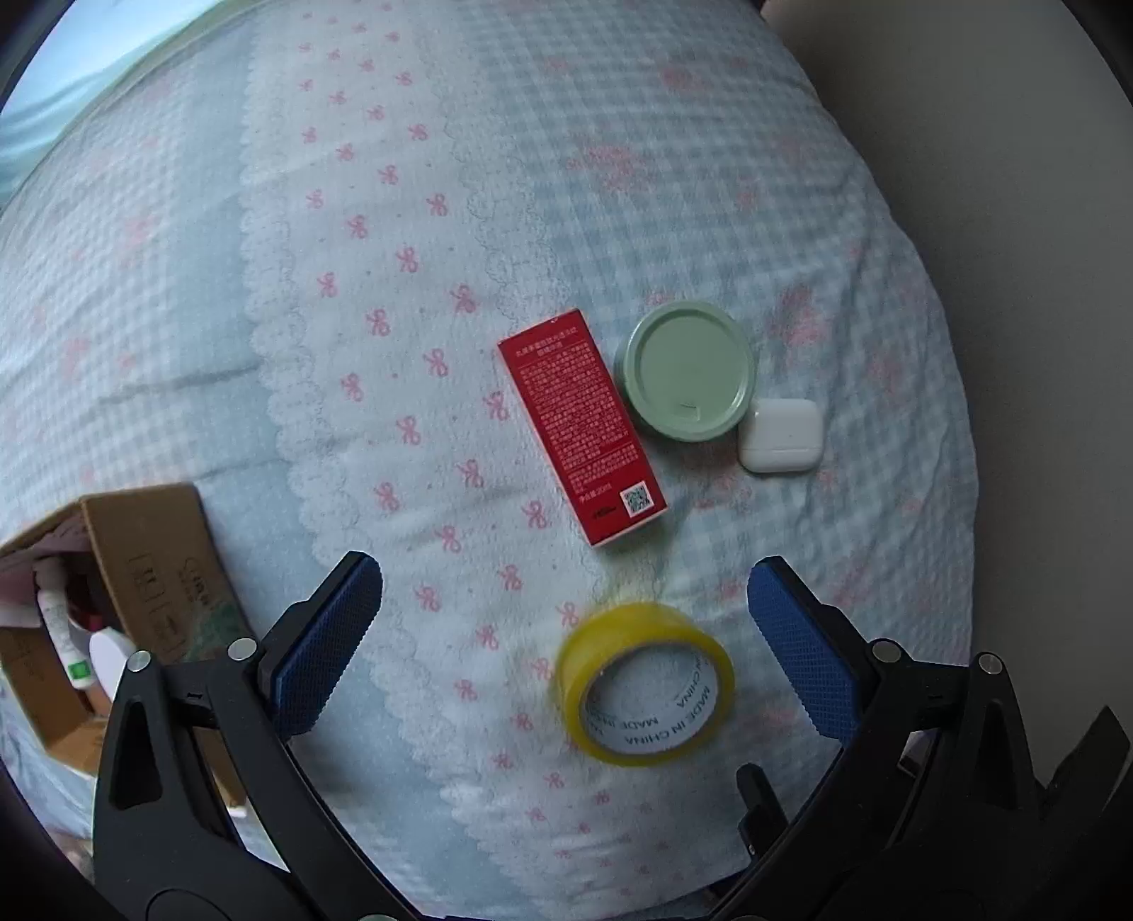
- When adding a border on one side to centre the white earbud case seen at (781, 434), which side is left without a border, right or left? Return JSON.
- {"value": "left"}
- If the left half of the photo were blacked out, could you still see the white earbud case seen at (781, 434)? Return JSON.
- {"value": "yes"}
